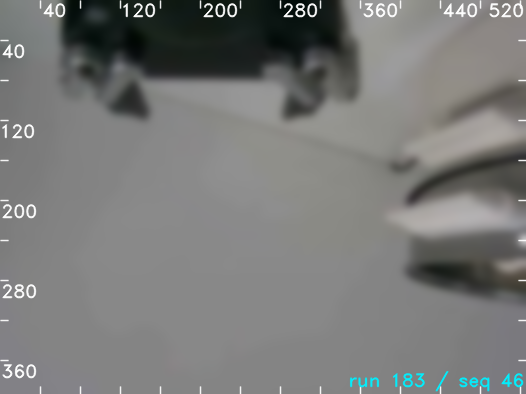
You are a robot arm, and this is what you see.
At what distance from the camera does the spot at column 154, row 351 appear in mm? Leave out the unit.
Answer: 461
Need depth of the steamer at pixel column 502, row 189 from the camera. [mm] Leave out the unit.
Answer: 258
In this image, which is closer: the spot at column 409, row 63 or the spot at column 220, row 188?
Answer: spot at column 409, row 63
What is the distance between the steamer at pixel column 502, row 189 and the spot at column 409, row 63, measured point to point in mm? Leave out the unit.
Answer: 199
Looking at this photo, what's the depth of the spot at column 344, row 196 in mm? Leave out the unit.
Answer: 604
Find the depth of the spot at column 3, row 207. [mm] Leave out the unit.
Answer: 437
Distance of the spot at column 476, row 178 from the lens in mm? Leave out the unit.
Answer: 278
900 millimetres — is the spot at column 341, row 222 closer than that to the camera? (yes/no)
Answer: Yes.
